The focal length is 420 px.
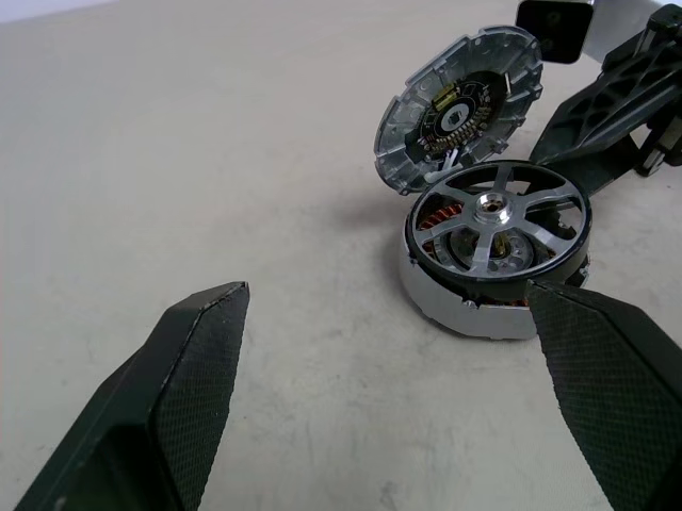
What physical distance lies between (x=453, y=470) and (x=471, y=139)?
5.03 inches

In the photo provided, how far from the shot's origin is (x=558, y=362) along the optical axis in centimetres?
8.9

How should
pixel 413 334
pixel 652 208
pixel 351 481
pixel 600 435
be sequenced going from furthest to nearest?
1. pixel 652 208
2. pixel 413 334
3. pixel 351 481
4. pixel 600 435

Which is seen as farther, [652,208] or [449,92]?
[652,208]

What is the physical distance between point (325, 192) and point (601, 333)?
0.198 meters

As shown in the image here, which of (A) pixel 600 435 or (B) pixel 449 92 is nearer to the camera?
(A) pixel 600 435

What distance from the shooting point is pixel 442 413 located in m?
0.161

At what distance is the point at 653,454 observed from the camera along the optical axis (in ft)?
0.204

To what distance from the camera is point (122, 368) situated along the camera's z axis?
0.068 m

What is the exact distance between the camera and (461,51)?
136mm

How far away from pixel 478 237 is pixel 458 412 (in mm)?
70

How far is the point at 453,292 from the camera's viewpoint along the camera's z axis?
0.552 feet

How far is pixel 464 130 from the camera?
16.8 cm

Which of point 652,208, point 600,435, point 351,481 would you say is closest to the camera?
point 600,435

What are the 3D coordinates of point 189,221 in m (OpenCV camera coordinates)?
(-0.086, -0.020, 0.237)

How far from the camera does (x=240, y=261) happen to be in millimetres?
216

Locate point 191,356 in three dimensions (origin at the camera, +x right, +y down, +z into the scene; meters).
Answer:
(-0.025, 0.016, 0.069)

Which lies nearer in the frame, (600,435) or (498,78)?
(600,435)

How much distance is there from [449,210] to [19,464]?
0.190 m

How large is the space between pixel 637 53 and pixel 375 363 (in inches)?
6.80

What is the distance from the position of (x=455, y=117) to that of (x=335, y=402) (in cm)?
12.0

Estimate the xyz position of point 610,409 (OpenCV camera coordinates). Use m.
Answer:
(0.046, 0.026, 0.072)

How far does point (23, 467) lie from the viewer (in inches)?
5.74
